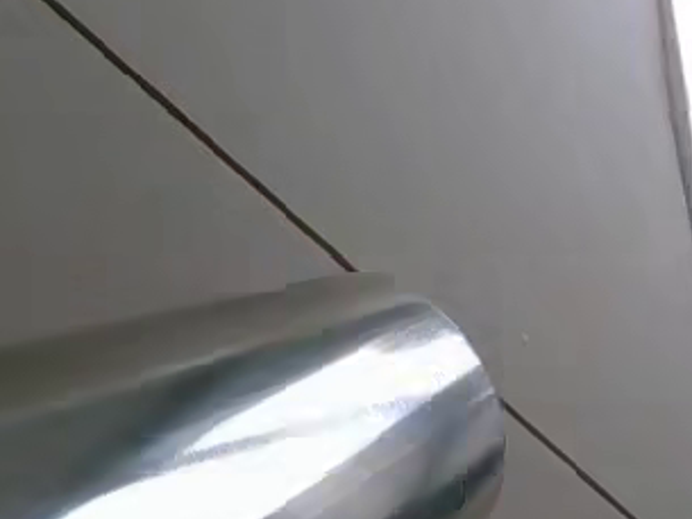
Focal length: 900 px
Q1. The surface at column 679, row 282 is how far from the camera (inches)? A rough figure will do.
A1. 12 inches or so.

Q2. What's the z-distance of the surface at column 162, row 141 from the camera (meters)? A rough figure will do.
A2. It's 0.17 meters away.

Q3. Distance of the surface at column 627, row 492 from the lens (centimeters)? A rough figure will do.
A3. 23 centimeters.

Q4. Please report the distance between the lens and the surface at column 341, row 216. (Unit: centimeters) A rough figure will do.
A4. Its depth is about 19 centimeters.

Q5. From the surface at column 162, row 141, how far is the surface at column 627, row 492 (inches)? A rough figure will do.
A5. ~6 inches

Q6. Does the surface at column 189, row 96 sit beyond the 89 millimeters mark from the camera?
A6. Yes

